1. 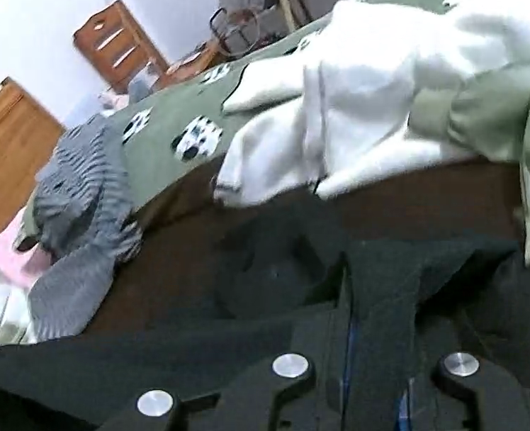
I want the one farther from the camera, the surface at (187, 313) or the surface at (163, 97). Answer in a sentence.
Of the surface at (187, 313) and the surface at (163, 97), the more distant from the viewpoint is the surface at (163, 97).
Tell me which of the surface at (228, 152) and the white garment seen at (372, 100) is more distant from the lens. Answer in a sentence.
In this photo, of the surface at (228, 152) and the white garment seen at (372, 100), the more distant one is the surface at (228, 152).
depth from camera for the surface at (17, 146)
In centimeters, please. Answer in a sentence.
The camera is separated from the surface at (17, 146) by 129.3 centimetres.
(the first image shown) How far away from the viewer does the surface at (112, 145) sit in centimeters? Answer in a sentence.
From where the picture was taken, the surface at (112, 145) is about 90.8 centimetres away.
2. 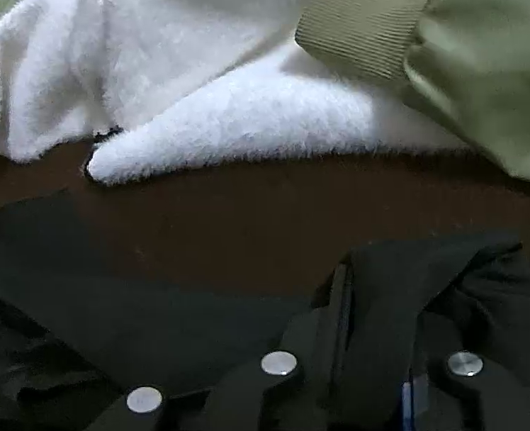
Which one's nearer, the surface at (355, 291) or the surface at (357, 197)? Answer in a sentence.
Between the surface at (357, 197) and the surface at (355, 291), the nearer to the camera turns out to be the surface at (355, 291).
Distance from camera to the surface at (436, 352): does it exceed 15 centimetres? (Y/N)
N
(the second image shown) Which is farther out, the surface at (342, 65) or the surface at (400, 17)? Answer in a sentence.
Between the surface at (342, 65) and the surface at (400, 17), the greater distance from the camera belongs to the surface at (342, 65).
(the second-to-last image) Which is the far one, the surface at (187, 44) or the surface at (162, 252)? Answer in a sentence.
Of the two, the surface at (187, 44) and the surface at (162, 252), the farther is the surface at (187, 44).
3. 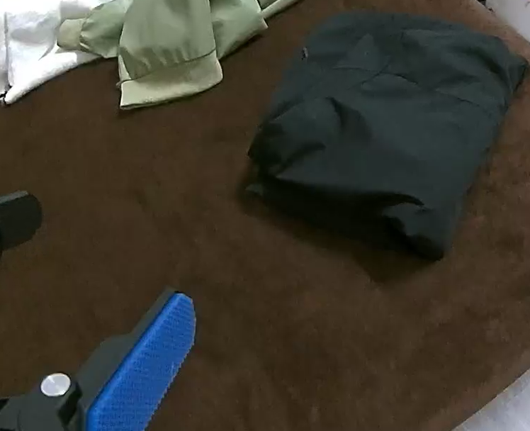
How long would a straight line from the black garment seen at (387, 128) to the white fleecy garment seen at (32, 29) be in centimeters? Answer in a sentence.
distance from the black garment seen at (387, 128) to the white fleecy garment seen at (32, 29) is roughly 73.6 centimetres
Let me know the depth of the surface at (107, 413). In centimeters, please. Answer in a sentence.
The distance from the camera to the surface at (107, 413) comes out to 8.1 centimetres.
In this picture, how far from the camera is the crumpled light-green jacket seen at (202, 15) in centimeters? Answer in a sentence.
The crumpled light-green jacket seen at (202, 15) lies at roughly 64.6 centimetres from the camera.
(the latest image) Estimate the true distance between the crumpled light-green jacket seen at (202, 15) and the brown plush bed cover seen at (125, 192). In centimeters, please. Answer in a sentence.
Measured point to point, the crumpled light-green jacket seen at (202, 15) and the brown plush bed cover seen at (125, 192) are 30.3 centimetres apart.
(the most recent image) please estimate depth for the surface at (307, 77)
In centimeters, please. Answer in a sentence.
Along the camera's viewing axis, the surface at (307, 77) is 60.1 centimetres out.
